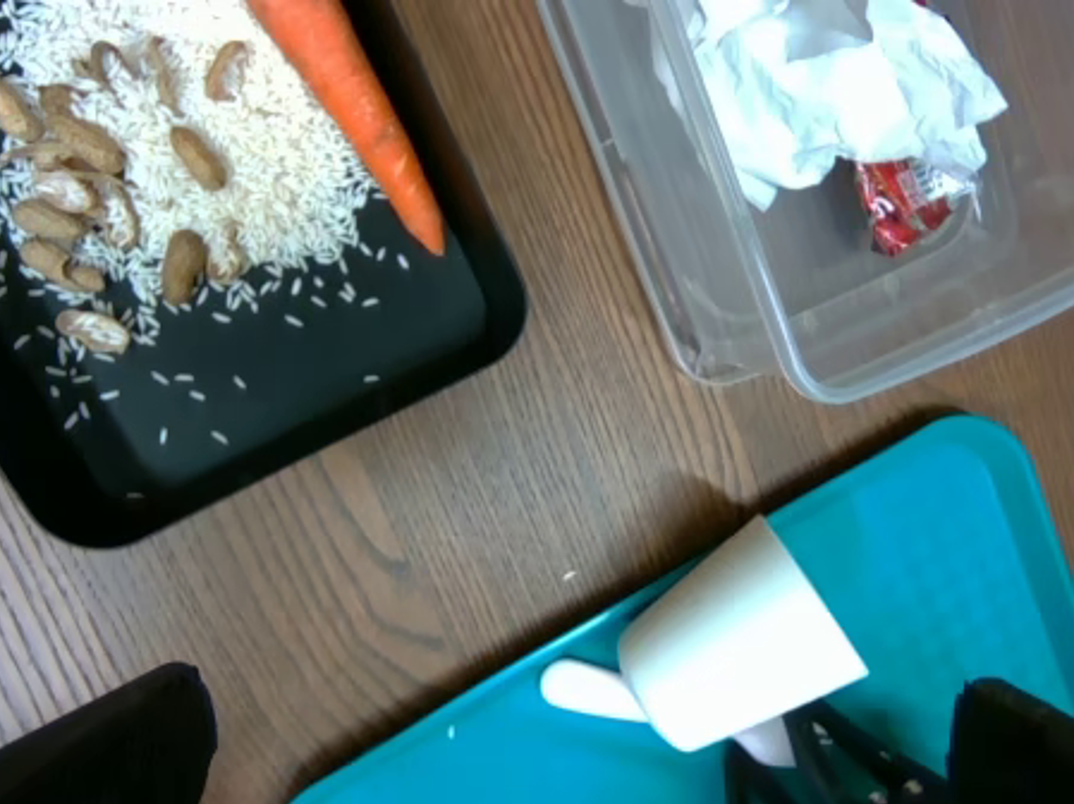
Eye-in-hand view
Query: Quick check: width of the white cup located at (737, 654)?
Result: The breadth of the white cup located at (737, 654) is about 0.086 m.
Query: the depth at the black tray located at (338, 372)?
Result: From the viewpoint of this photo, the black tray located at (338, 372) is 0.316 m away.
Query: Using depth, how far is the black tray located at (338, 372) from the teal tray located at (520, 781)?
Result: The distance from the black tray located at (338, 372) to the teal tray located at (520, 781) is 0.203 m.
